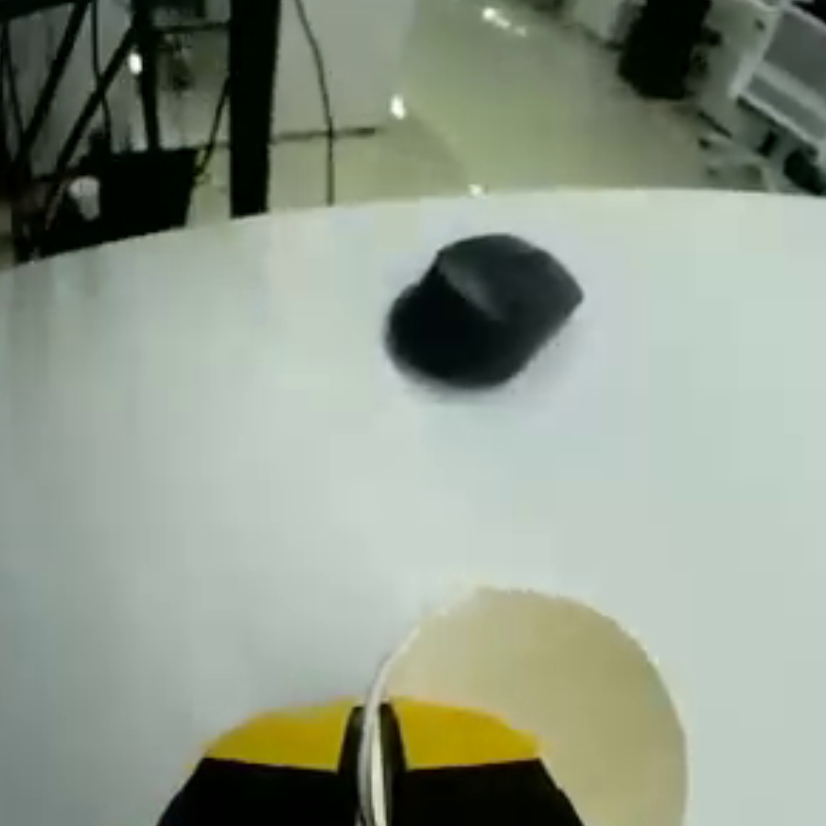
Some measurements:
The mouse at (483, 310) appears at a camera distance of 232mm.
The camera is separated from the paper cup at (557, 713) by 107mm.
The estimated width of the mouse at (483, 310) is 56mm.
